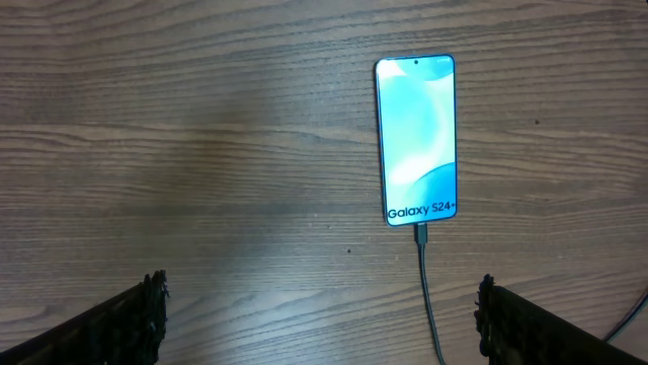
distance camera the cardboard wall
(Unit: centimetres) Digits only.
can't see any cardboard wall

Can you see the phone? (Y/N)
Y

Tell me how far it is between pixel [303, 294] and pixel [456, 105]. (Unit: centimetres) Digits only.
24.0

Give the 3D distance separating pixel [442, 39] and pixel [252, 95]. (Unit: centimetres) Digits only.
18.3

